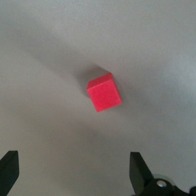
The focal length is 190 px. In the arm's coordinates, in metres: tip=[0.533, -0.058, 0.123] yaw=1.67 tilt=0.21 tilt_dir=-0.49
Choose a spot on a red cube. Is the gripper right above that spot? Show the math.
Red cube: pixel (104, 93)
Spot straight below the gripper: (87, 119)
Gap right in the image ≈ 0.024 m
Gap up in the image ≈ 0.044 m
Image right, in the arm's axes = (cos(yaw), sin(yaw)) = (cos(1.67), sin(1.67)) = (-0.099, 0.995)
Image up, in the arm's axes = (-sin(yaw), cos(yaw)) = (-0.995, -0.099)
Move = gap right × image right + gap up × image up = 0.024 × (-0.099, 0.995) + 0.044 × (-0.995, -0.099) = (-0.046, 0.020) m
Goal = tip + move = (0.533, -0.058) + (-0.046, 0.020) = (0.487, -0.038) m
Length of the move = √((-0.046)² + 0.020²) = 0.050 m
Lined up (within 0.02 m)? 0.050 ≥ 0.02, so no
